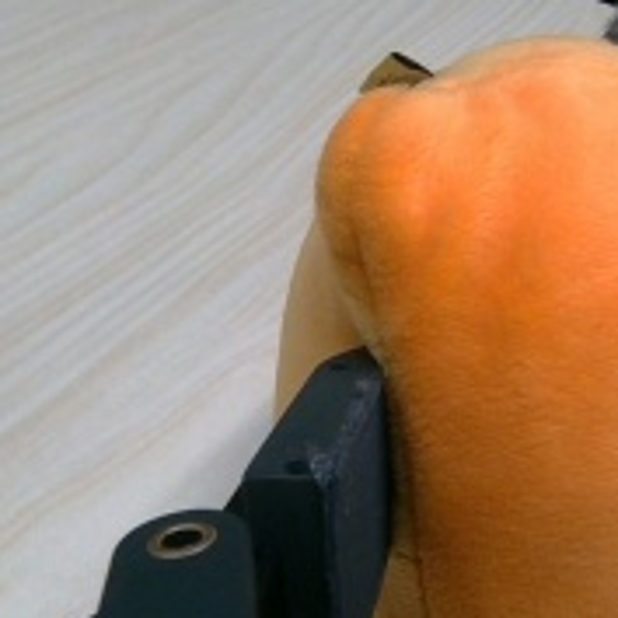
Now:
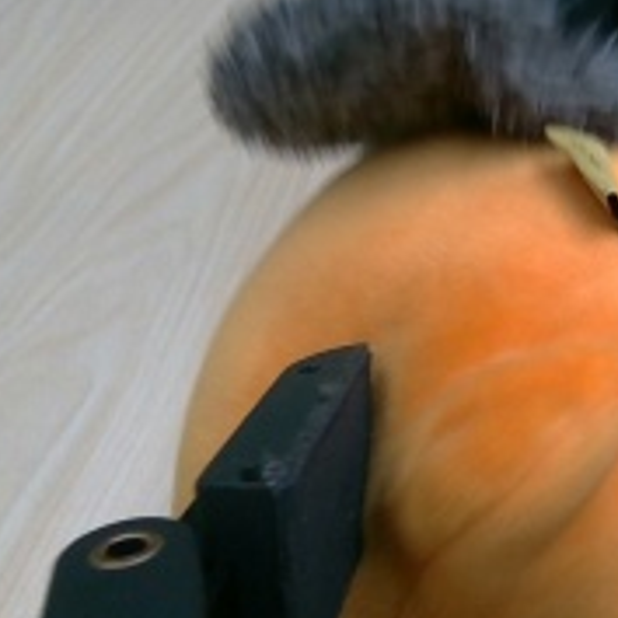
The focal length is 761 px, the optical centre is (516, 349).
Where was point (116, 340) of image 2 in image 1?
hidden
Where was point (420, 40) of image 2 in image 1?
moved
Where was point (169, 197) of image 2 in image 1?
hidden
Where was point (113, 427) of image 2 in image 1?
hidden
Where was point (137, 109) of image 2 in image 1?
hidden
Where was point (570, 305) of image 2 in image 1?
moved
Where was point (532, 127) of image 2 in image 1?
moved
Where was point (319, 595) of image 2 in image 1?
on the gripper
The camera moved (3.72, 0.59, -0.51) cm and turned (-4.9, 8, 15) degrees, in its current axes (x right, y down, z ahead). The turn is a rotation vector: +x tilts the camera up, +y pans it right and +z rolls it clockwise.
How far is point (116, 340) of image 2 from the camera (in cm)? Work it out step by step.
In image 1: hidden, so can't triangulate
Estimated depth ≈ 22.4 cm
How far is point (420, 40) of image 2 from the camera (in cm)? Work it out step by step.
In image 1: it moved, so can't triangulate
Estimated depth ≈ 11.4 cm
